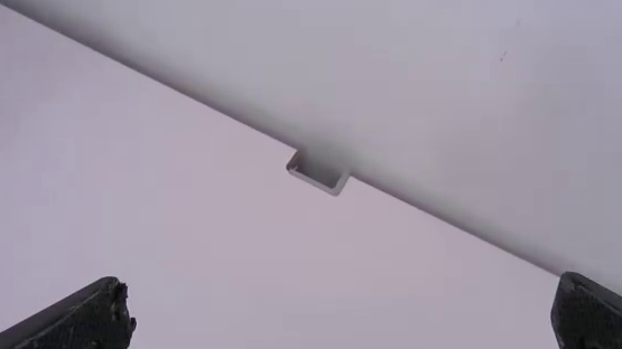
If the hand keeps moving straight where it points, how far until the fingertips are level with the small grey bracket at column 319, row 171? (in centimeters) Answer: 37 cm.
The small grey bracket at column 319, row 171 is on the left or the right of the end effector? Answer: Left.
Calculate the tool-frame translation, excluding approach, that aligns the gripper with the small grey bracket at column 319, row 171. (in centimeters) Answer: Left: 2 cm and down: 18 cm.
